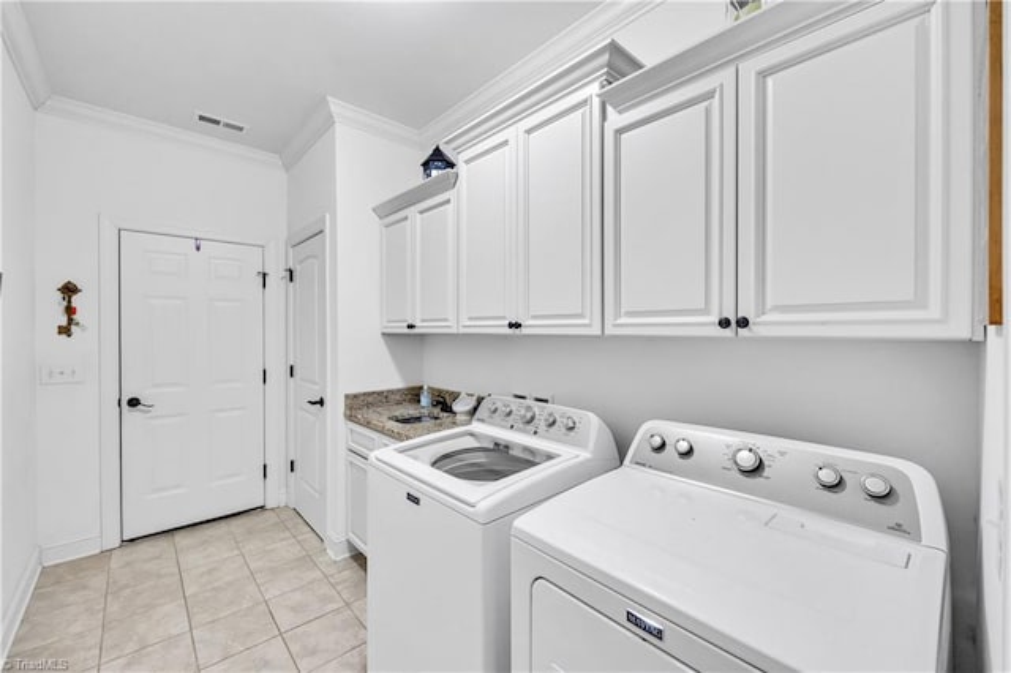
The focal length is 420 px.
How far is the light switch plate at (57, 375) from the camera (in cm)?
256.4
